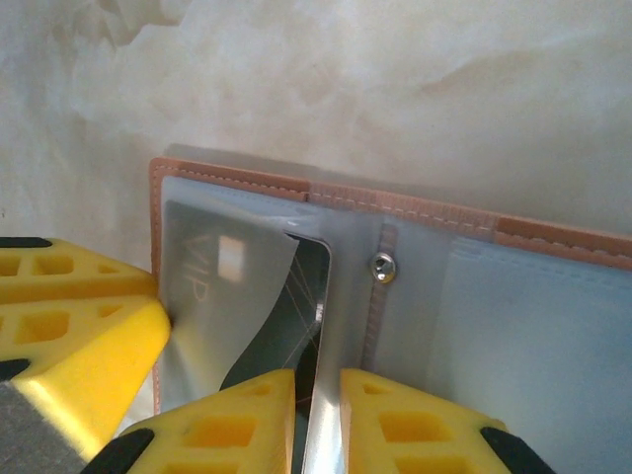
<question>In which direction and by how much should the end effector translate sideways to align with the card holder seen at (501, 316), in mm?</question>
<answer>It's 34 mm right.</answer>
